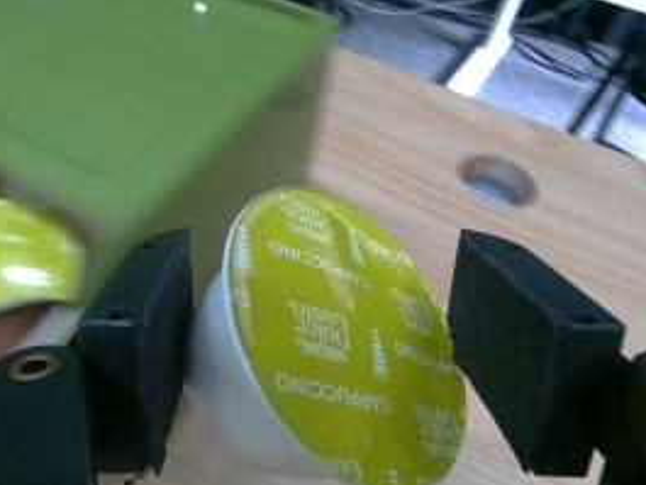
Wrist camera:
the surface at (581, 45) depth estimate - 172 cm.
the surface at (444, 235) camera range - 31 cm.
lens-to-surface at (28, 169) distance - 12 cm.
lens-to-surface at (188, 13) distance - 19 cm.
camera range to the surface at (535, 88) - 150 cm.
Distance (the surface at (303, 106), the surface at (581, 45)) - 182 cm.
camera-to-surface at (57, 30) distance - 16 cm.
